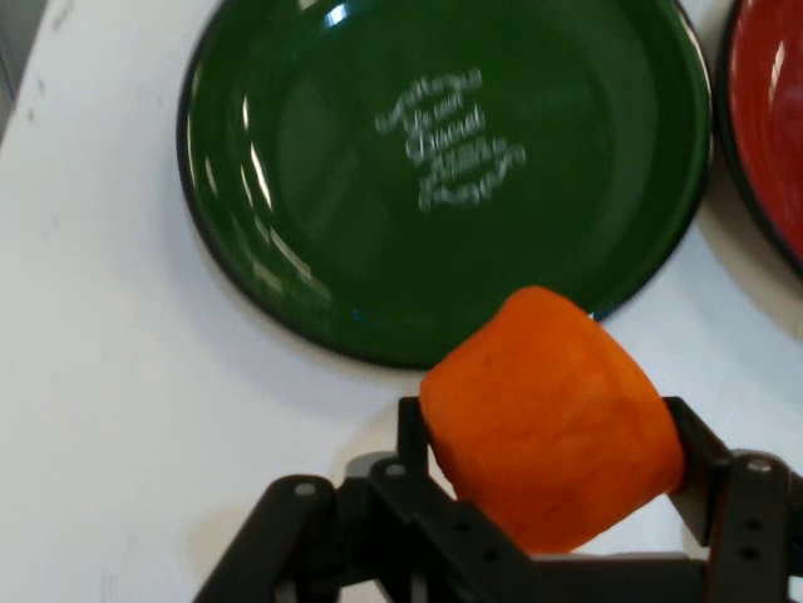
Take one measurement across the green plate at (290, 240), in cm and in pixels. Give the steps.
Real size ≈ 21.5 cm
Edges: (183, 185), (705, 185)
Apparent size = 705 - 183 = 522 px
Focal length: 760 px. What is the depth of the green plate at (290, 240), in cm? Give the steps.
Distance = focal length * real size / apparent size = 760 * 21.5 / 522 = 31.3 cm
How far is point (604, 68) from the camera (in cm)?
34.3
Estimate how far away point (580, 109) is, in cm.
34.3
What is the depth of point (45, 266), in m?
0.352
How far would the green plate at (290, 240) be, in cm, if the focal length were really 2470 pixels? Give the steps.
Distance = focal length * real size / apparent size = 2470 * 21.5 / 522 = 101.7 cm
